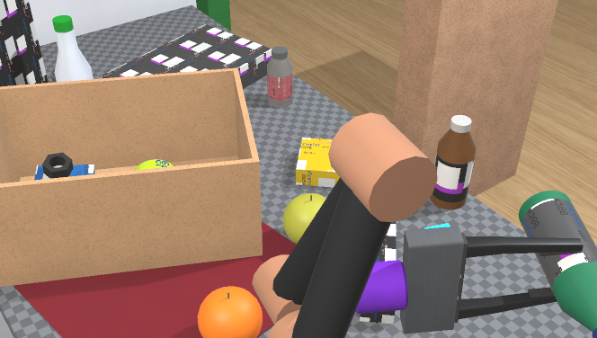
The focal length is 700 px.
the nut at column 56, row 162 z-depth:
110 cm
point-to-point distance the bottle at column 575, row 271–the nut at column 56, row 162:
78 cm
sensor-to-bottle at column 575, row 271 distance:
72 cm
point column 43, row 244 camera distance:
94 cm
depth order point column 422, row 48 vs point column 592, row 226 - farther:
Point column 592, row 226
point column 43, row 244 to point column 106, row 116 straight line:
27 cm
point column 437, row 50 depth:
195 cm
